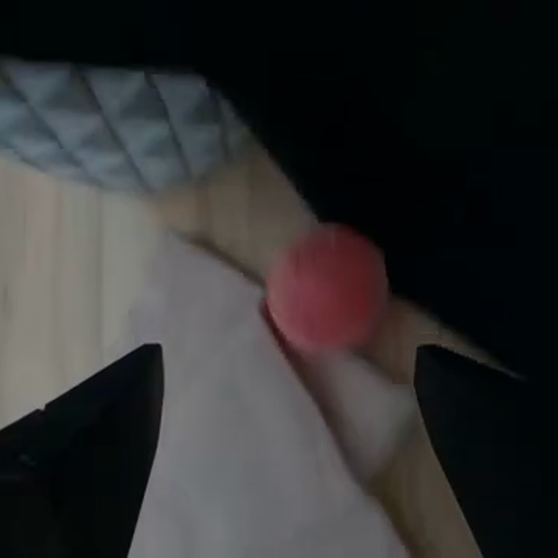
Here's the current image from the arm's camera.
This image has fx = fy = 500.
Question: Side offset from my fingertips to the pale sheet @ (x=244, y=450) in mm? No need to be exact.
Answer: Left 11 millimeters

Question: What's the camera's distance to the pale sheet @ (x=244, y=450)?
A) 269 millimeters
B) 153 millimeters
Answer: B

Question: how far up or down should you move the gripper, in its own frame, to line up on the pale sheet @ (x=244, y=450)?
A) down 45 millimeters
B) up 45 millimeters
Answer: A

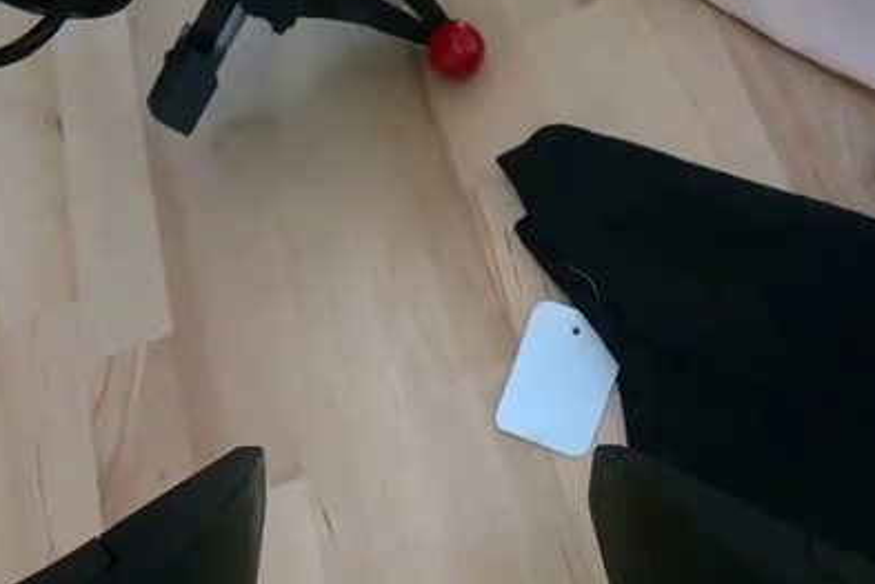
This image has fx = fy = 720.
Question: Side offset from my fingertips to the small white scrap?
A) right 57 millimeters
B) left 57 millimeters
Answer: A

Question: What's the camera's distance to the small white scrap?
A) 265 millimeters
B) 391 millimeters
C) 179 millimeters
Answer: A

